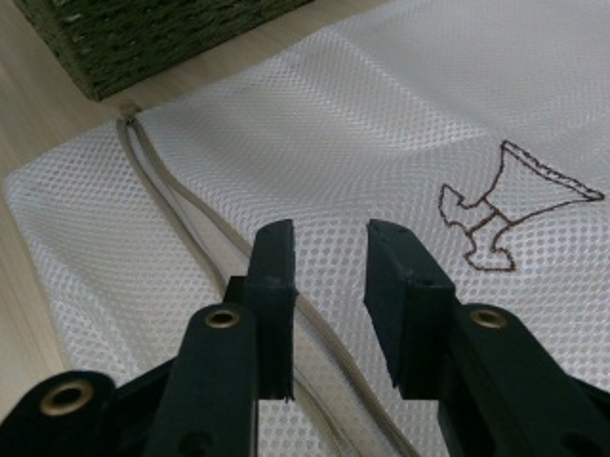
The green woven basket located at 140,29 lies at a distance from the grey drawstring located at 193,200 of about 13.8 centimetres.
As far as I can tell, the grey drawstring located at 193,200 is 19.6 centimetres from the camera.
The distance from the camera to pixel 88,296 is 17.8 centimetres.
